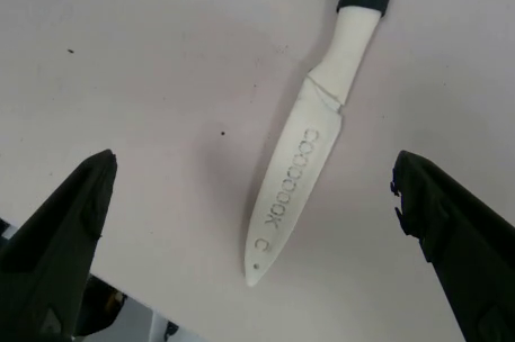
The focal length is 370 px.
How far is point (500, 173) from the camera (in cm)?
18.7
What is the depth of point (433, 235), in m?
0.10
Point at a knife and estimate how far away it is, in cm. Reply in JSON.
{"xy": [296, 182], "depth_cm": 18.5}
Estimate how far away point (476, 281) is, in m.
0.08
